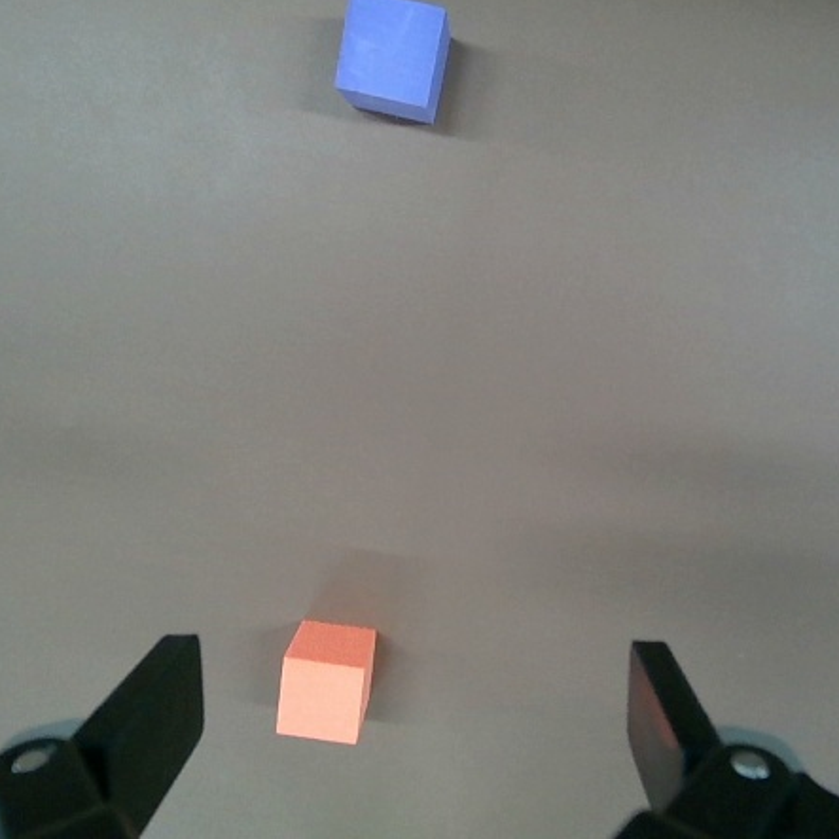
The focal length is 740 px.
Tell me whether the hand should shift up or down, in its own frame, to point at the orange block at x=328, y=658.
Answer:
down
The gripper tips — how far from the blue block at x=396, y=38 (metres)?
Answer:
0.399
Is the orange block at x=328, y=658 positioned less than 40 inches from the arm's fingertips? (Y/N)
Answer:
Y
